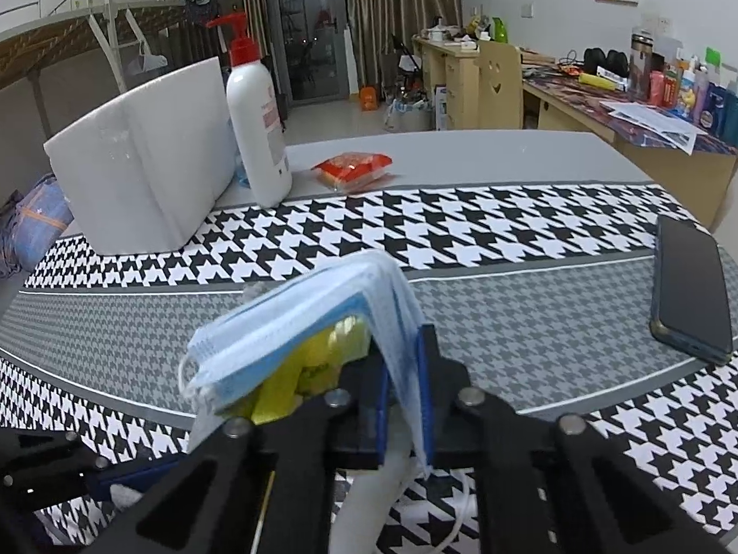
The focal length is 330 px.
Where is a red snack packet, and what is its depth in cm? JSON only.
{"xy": [346, 171], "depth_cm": 32.0}
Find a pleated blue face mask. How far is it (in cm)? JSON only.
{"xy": [238, 348], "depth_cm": 10.8}
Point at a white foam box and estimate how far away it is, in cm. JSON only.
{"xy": [146, 164], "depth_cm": 21.3}
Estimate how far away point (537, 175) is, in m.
0.343
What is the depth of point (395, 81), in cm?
299.0
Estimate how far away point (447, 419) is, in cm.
7.4
